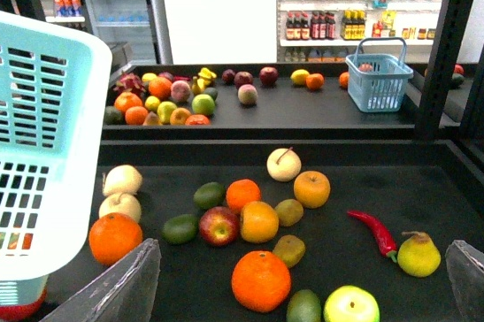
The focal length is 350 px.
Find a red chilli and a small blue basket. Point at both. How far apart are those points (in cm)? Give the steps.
Red chilli: at (373, 230), depth ≈ 75.5 cm
Small blue basket: at (378, 80), depth ≈ 131.6 cm
Difference in the image plane ≈ 50.7 cm
Depth difference = 131.6 − 75.5 = 56.1 cm
Total distance = √(difference in the image plane² + depth difference²) = √(50.7² + 56.1²) = 75.6 cm
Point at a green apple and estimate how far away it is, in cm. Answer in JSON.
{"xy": [351, 314], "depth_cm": 53.3}
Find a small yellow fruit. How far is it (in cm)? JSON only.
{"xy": [299, 76], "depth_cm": 166.6}
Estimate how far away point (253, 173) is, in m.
0.976
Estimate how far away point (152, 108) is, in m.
1.327
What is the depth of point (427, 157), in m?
1.002
